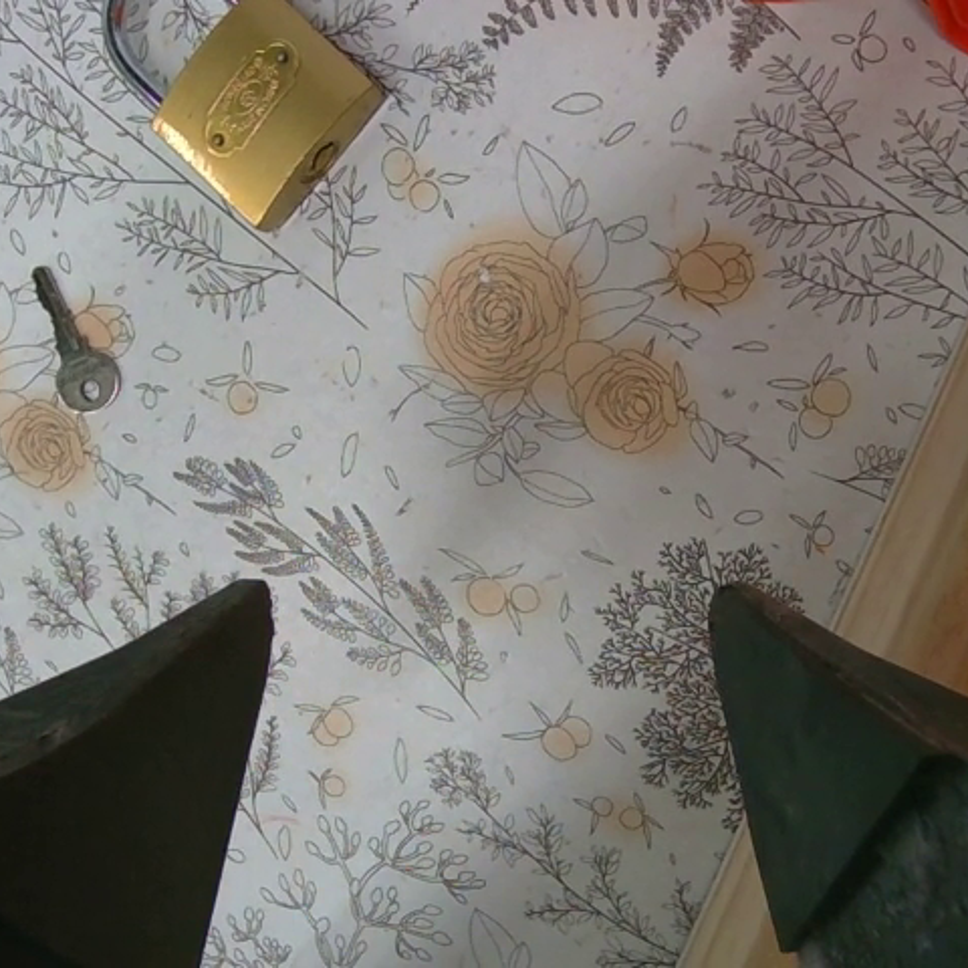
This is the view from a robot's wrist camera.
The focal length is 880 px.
Q1. aim check on the brass padlock located at (269, 105), tolerance 4 cm
Answer yes or no.
A1. no

Q2. Project the fingertip-to-brass padlock located at (269, 105) vector onto the approach axis: how long is it? Measure in cm. Number only.
A2. 13.3

Q3. What's the distance from my viewpoint to the small key located at (91, 382)? Measure in cm. Number only.
A3. 25.3

Q4. Where's the small key located at (91, 382) relative to the claw, left or right?
A4. left

